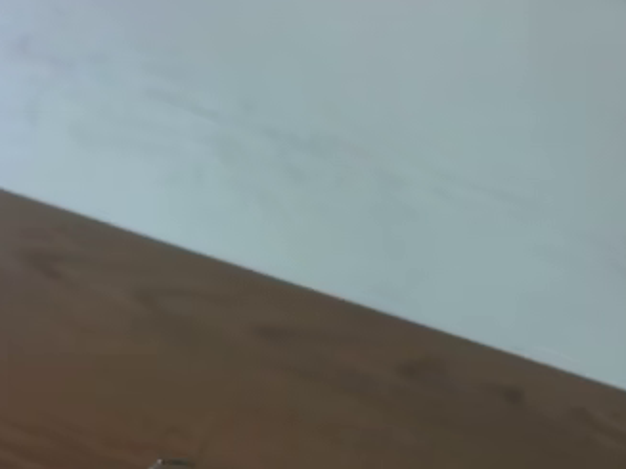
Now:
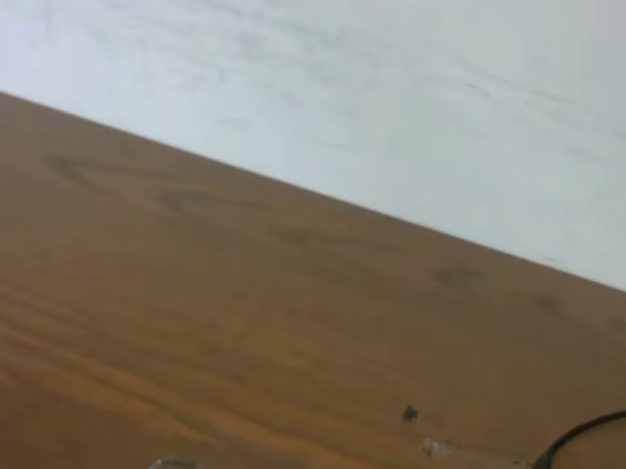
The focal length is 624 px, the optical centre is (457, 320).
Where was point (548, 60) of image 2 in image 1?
[510, 165]
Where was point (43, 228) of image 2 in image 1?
[17, 331]
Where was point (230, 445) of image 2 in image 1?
out of view
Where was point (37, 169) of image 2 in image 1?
[14, 266]
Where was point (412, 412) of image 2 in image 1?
out of view
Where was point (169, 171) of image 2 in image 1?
[145, 264]
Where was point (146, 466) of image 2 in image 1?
out of view
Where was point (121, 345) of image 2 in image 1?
[88, 456]
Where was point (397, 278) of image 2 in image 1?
[363, 373]
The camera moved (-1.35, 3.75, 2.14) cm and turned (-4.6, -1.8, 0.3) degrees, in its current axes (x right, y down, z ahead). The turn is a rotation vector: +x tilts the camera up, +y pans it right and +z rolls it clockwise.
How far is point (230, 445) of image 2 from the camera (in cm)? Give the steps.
Same point in image 1: out of view, so can't triangulate
Depth by eye ≈ 31.7 cm
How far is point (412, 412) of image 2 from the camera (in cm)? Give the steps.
Same point in image 1: out of view, so can't triangulate
Depth by eye ≈ 37.8 cm
